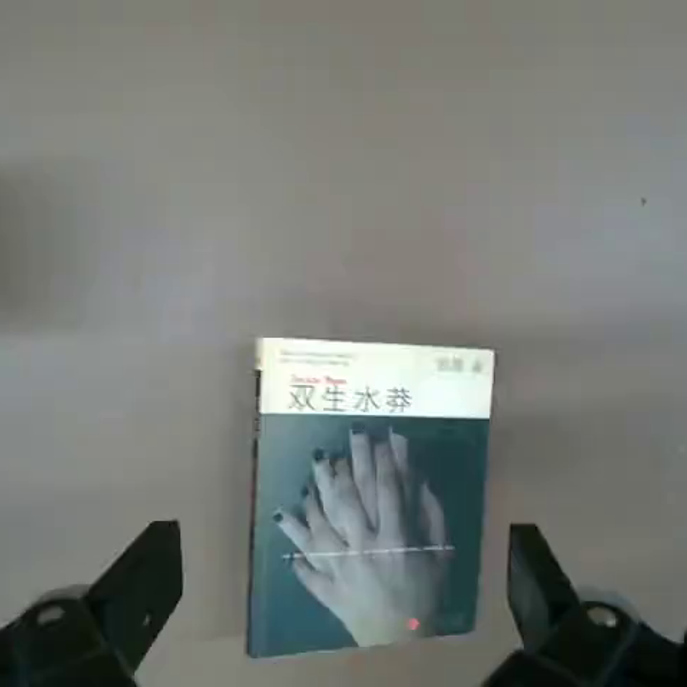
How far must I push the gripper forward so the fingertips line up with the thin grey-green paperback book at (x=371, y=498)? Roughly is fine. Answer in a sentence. Looking down the gripper's axis, the fingertips are behind the thin grey-green paperback book at (x=371, y=498) by 22 centimetres.
